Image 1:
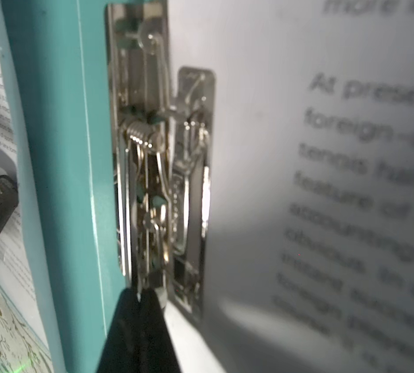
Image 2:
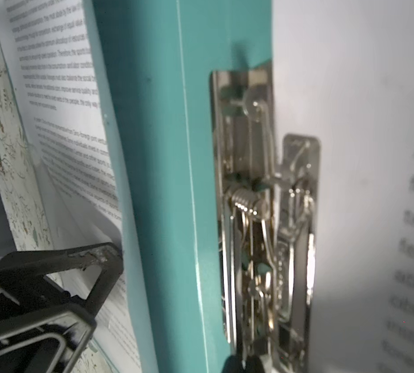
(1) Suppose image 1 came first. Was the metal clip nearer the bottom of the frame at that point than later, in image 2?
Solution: no
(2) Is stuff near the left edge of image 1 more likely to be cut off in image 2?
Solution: no
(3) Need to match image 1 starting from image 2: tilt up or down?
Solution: down
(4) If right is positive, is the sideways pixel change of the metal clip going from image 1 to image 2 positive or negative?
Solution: positive
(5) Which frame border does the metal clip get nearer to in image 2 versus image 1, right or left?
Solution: right
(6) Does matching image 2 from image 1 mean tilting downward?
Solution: no
